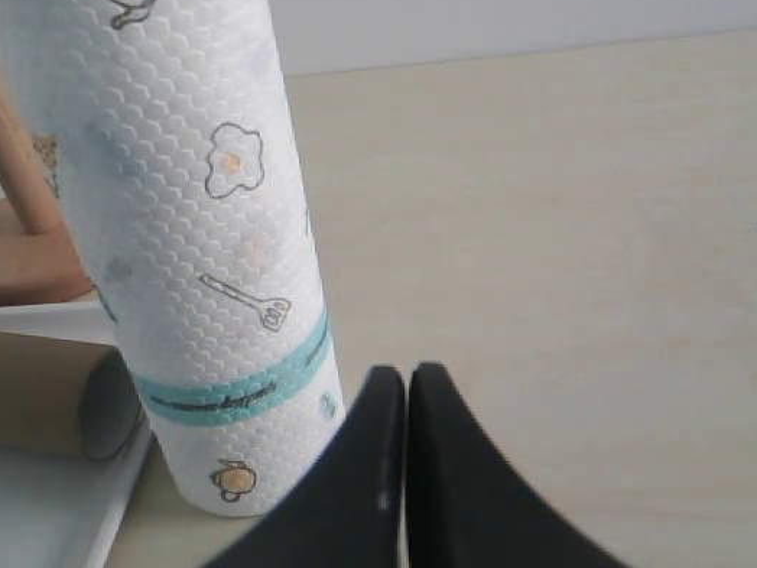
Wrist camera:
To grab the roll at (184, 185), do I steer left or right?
Left.

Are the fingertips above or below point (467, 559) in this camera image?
Above.

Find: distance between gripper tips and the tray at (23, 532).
10.5 in.

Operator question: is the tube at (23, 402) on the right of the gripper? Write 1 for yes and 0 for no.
0

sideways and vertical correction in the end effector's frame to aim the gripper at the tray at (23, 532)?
Left by 6.4 in / down by 6.2 in.

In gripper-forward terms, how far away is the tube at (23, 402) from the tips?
6.6 in.

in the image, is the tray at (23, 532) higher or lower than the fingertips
Lower.

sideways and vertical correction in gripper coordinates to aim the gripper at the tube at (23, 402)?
Left by 6.5 in / down by 4.3 in.

